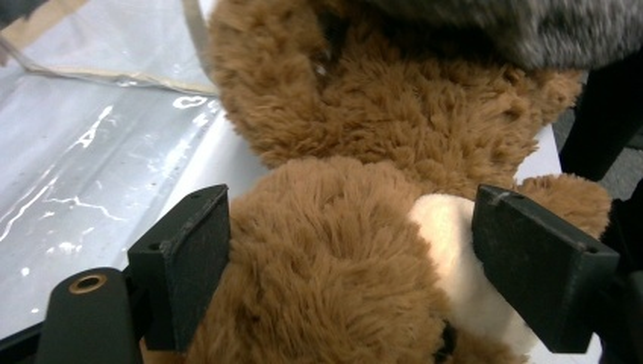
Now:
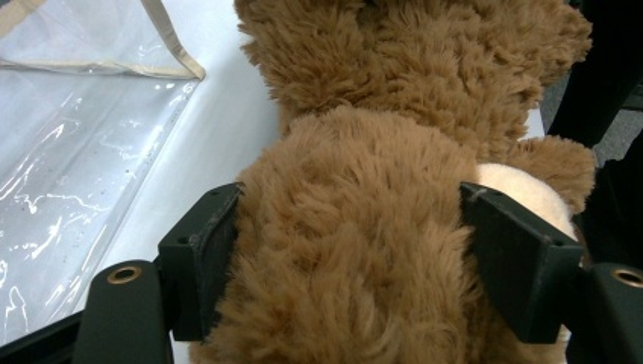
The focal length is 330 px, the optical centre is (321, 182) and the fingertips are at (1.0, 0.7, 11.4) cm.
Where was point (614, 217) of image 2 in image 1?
[626, 257]
